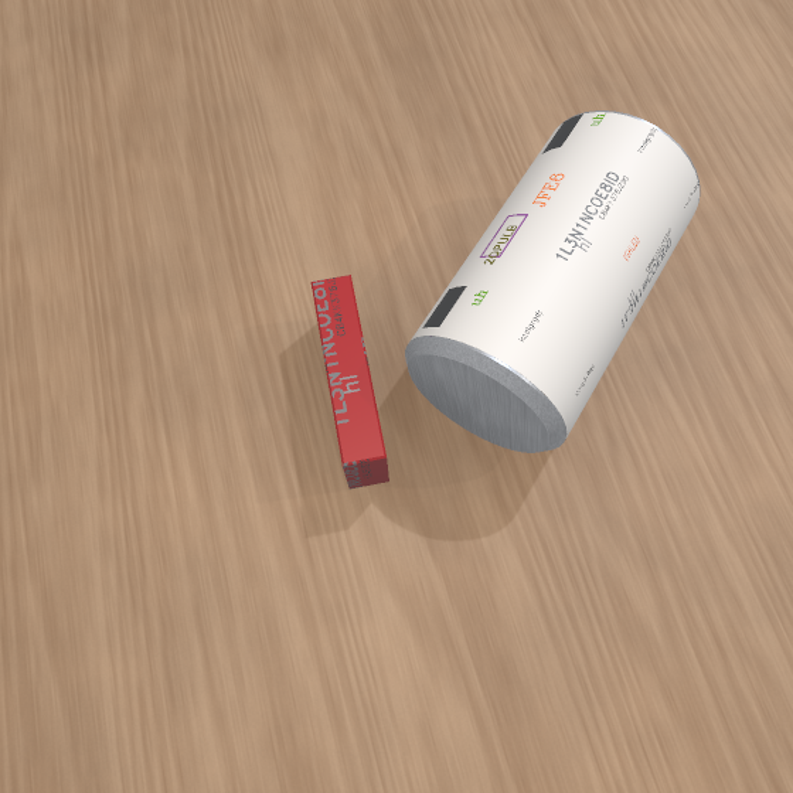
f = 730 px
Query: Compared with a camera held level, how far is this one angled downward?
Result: About 68 degrees
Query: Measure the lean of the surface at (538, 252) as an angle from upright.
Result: About 80 degrees
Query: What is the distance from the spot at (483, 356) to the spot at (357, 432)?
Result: About 6 cm
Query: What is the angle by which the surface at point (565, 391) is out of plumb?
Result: About 40 degrees
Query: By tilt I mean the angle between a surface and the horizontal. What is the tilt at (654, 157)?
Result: About 19 degrees
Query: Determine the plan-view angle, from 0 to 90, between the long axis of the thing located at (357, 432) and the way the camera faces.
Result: About 8 degrees
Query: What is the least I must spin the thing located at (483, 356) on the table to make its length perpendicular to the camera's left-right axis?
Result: About 35 degrees
